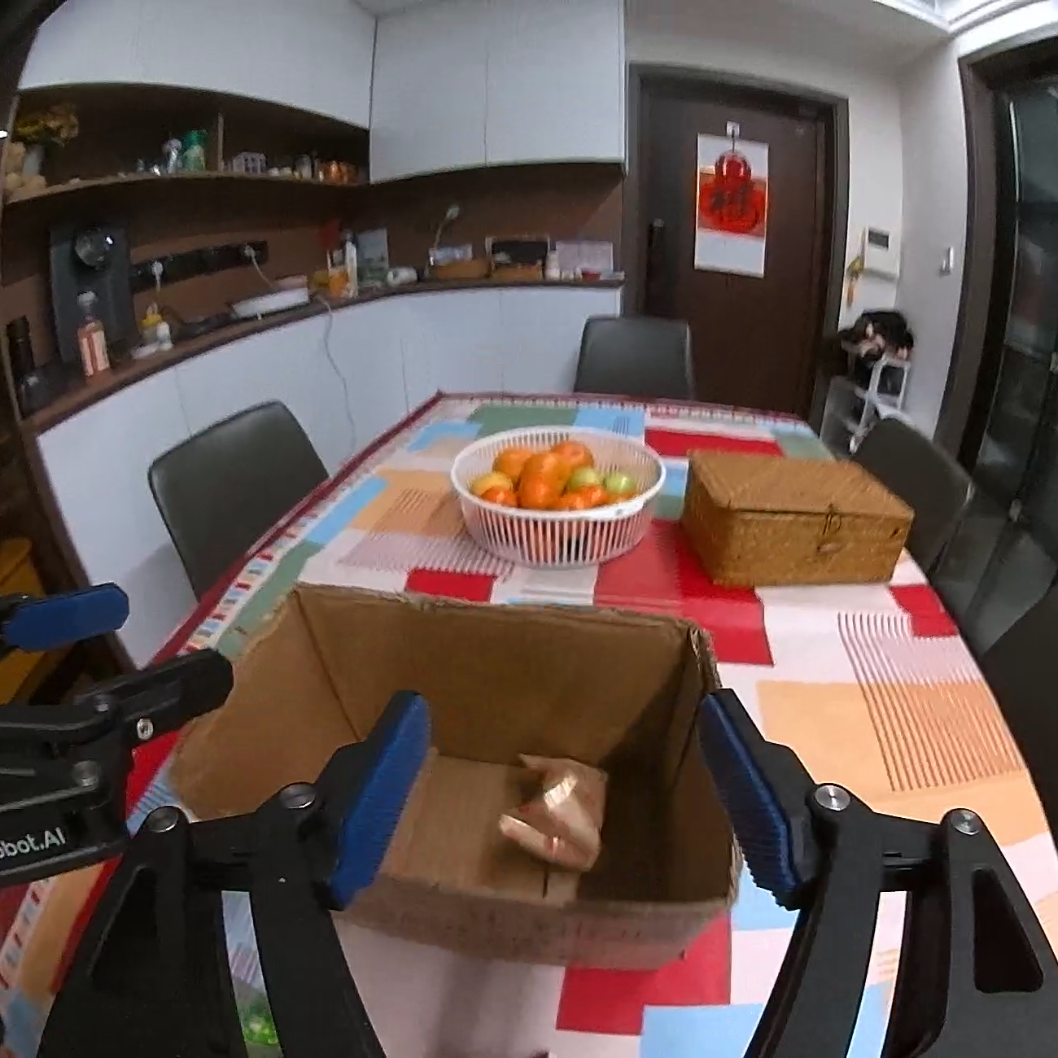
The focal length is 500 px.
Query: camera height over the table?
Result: 31.2 cm
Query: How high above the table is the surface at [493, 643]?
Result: 12.7 cm
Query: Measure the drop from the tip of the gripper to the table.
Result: 20.9 cm
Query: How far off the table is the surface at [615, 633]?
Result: 14.2 cm
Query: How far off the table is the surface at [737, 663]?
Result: 0.0 cm
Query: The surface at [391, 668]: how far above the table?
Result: 9.5 cm
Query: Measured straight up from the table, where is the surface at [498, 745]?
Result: 3.3 cm
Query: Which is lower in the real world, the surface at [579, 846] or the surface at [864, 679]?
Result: the surface at [864, 679]
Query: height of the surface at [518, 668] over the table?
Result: 10.9 cm
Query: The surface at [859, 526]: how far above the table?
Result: 7.8 cm
